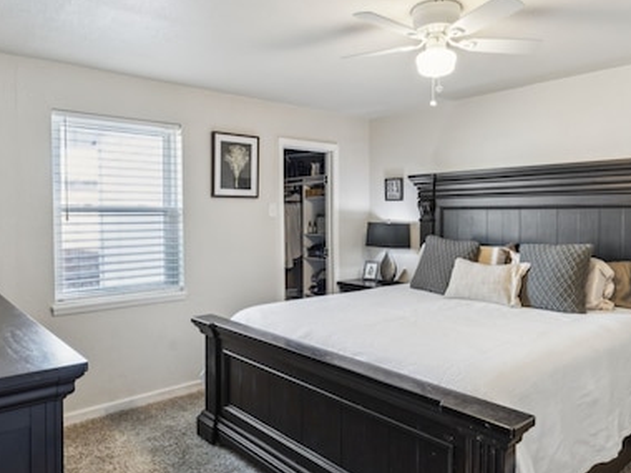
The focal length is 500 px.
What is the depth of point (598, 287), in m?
3.143
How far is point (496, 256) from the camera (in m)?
3.723
